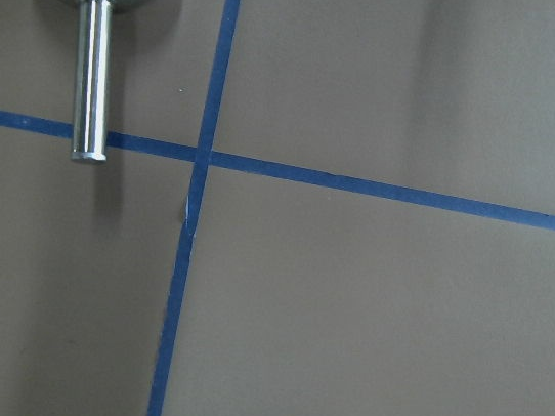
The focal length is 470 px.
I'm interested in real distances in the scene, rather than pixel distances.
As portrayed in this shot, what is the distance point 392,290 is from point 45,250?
23.5 centimetres

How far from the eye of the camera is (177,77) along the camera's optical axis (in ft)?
1.048

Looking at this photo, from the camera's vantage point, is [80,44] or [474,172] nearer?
[80,44]

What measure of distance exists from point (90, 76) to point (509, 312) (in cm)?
31.2

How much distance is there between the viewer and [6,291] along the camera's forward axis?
32.0cm

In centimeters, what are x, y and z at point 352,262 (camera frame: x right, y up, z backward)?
(5.2, -3.8, -32.6)

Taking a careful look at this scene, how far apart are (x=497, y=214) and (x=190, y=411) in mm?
251

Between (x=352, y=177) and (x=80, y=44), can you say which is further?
(x=352, y=177)

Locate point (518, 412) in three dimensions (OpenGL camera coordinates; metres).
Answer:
(0.171, -0.145, -0.331)

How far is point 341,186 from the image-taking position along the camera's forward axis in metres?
0.324

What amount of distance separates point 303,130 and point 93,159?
0.443ft

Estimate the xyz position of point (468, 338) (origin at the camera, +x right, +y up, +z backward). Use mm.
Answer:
(134, -92, -329)

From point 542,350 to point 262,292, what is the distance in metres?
0.203

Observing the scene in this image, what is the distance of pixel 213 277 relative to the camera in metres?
0.323

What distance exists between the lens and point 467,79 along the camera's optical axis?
0.326 metres

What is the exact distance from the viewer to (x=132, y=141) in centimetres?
32.0

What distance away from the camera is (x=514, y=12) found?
0.326 meters

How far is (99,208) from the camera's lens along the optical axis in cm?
32.0

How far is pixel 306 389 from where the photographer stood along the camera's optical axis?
0.326m

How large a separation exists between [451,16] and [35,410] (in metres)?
0.389
